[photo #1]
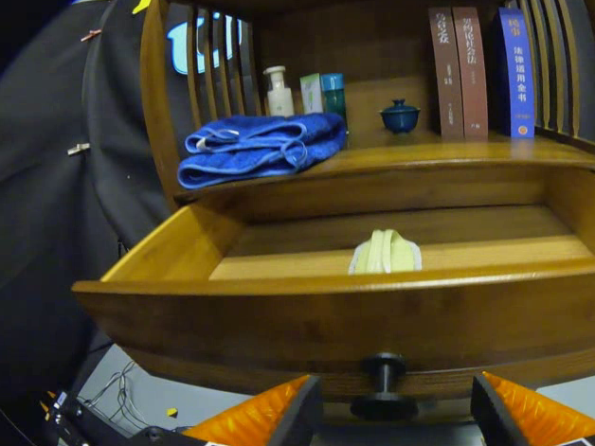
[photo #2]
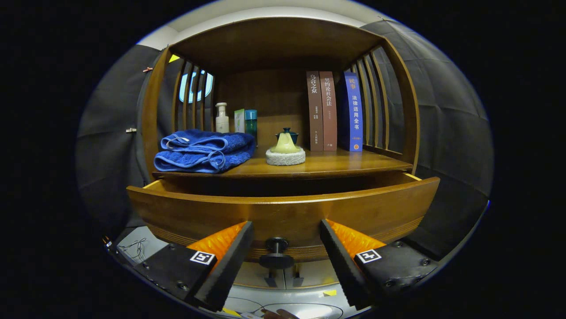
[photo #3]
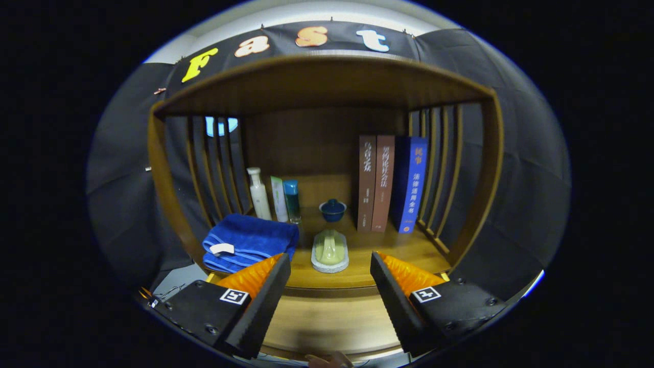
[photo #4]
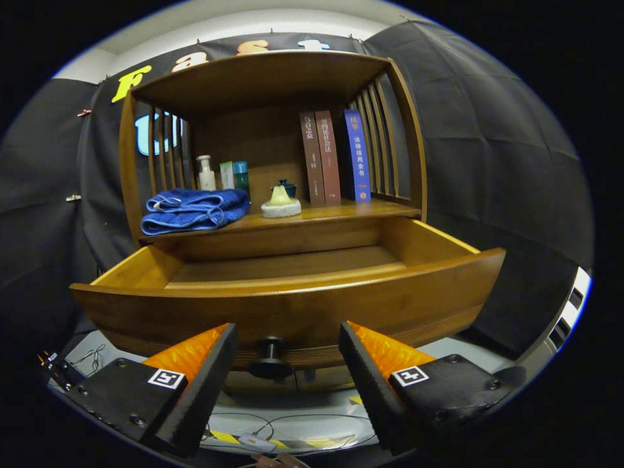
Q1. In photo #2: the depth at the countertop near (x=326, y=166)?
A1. Along the camera's viewing axis, the countertop near (x=326, y=166) is 231 mm out.

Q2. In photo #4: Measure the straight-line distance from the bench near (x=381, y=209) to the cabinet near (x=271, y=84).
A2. Between the bench near (x=381, y=209) and the cabinet near (x=271, y=84), the distance is 434 mm.

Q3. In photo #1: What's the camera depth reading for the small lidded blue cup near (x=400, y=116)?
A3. The camera is separated from the small lidded blue cup near (x=400, y=116) by 465 mm.

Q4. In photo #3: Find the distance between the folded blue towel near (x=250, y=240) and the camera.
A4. Measured from the camera, the folded blue towel near (x=250, y=240) is 291 mm away.

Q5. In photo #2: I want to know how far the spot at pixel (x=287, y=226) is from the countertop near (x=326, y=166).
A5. Going straight from the spot at pixel (x=287, y=226) to the countertop near (x=326, y=166) covers 134 mm.

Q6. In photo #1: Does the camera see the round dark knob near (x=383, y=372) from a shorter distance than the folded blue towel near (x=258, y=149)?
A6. Yep

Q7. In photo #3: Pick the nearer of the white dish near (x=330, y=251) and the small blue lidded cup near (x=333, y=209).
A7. Weighing the white dish near (x=330, y=251) against the small blue lidded cup near (x=333, y=209) for camera distance, the nearer is the white dish.

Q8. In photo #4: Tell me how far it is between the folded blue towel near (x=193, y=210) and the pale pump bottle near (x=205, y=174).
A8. In the real scene, the folded blue towel near (x=193, y=210) and the pale pump bottle near (x=205, y=174) are separated by 250 mm, point to point.

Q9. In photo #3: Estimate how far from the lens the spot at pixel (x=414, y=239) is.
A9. The camera is separated from the spot at pixel (x=414, y=239) by 354 mm.

